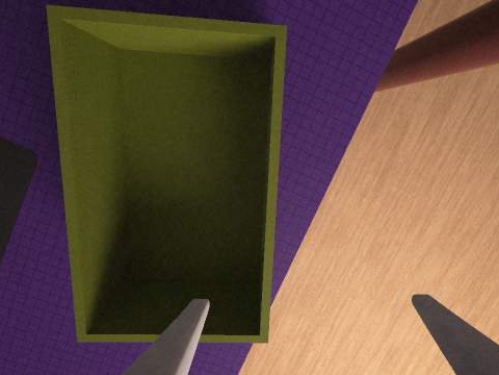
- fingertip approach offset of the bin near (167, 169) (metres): 0.194
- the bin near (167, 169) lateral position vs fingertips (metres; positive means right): -0.121
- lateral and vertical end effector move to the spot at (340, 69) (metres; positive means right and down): (0.046, -0.112)
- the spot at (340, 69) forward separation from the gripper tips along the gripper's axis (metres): 0.208
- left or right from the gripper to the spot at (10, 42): left
